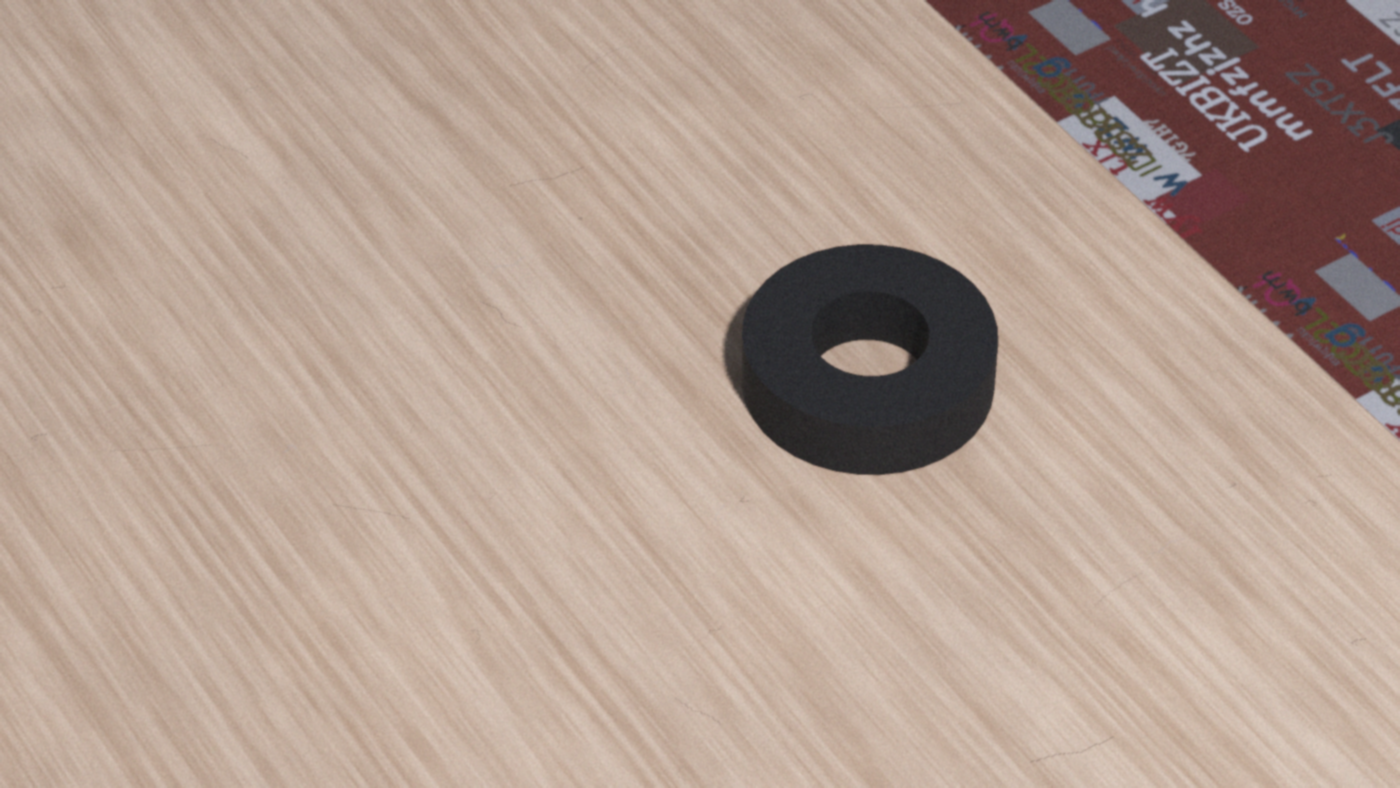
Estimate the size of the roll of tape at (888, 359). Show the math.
Physical size ≈ 6.8 cm
Endpoints: (742, 359), (996, 359)
Apparent size = 996 - 742 = 254 px
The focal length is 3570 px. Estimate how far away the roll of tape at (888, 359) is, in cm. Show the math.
Distance = focal length × physical size / apparent size = 3570 × 6.8 / 254 = 95.6 cm
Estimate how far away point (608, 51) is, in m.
1.07
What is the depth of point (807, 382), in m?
0.95
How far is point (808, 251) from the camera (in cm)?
101.0
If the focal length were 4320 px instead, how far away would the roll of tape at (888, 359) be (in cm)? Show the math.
Distance = focal length × physical size / apparent size = 4320 × 6.8 / 254 = 115.7 cm
